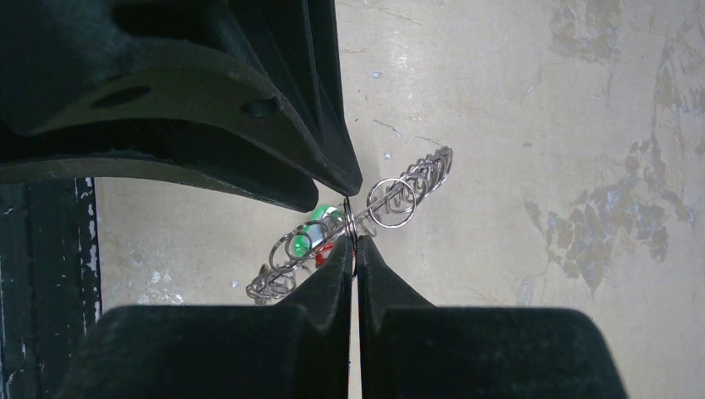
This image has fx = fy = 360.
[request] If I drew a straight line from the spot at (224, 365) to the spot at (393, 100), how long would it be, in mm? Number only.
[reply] 305
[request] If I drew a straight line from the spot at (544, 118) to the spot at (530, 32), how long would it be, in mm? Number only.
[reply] 83
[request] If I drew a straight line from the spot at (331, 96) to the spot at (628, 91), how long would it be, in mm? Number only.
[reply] 372
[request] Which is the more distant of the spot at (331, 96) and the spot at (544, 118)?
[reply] spot at (544, 118)
